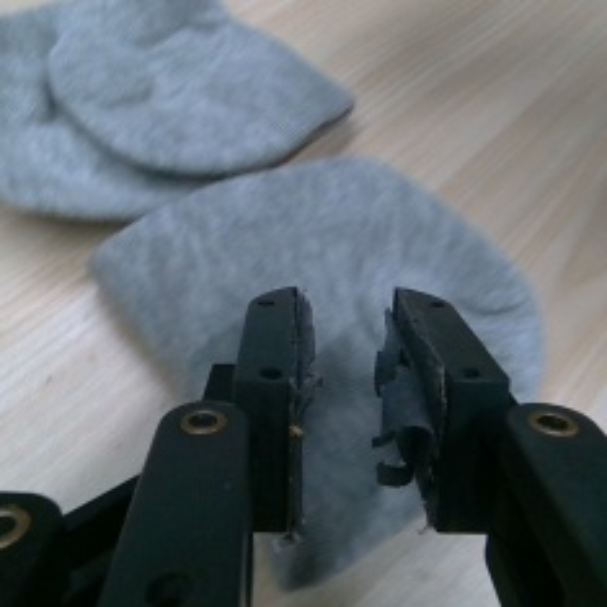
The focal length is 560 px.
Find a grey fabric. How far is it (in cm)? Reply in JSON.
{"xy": [192, 94], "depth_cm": 14.6}
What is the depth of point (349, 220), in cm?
10.8
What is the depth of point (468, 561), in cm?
11.0
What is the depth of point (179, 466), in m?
0.059
